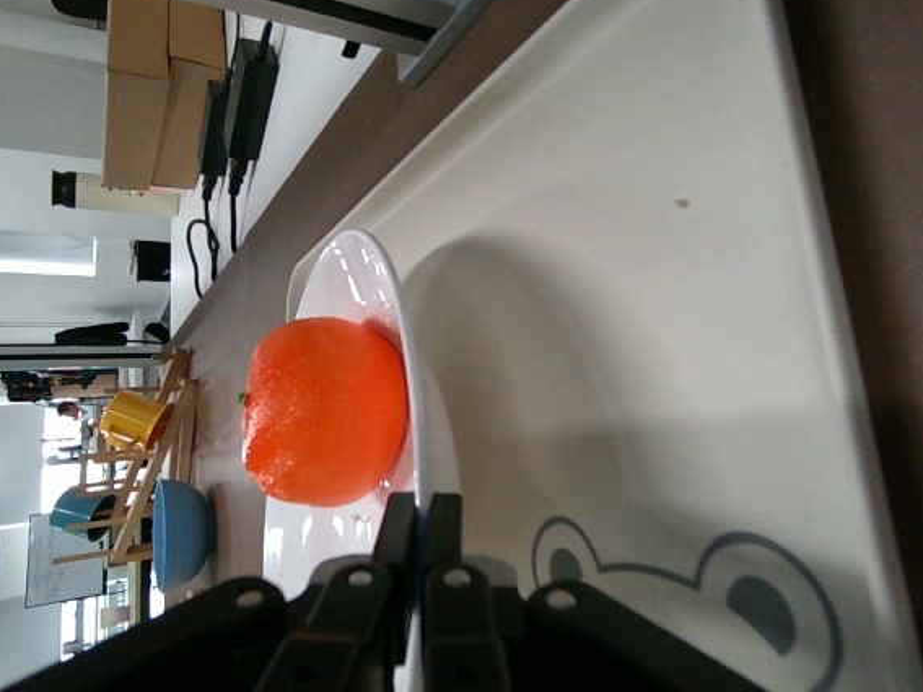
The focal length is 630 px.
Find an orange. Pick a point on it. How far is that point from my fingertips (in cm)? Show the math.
Where the fingertips would meet: pixel (428, 533), depth ≈ 16.4 cm
Orange: pixel (326, 398), depth ≈ 21.5 cm
Forward = object depth − fingertip depth = 21.5 − 16.4 = 5.1 cm
Right of the fingertips ≈ -3.8 cm
Down from the fingertips ≈ -2.8 cm
Distance = √(forward² + right² + down²) = √(5.1² + (-3.8)² + (-2.8)²) = 6.9 cm
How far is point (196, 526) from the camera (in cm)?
71.8
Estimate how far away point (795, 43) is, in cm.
14.3
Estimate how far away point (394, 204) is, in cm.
31.6
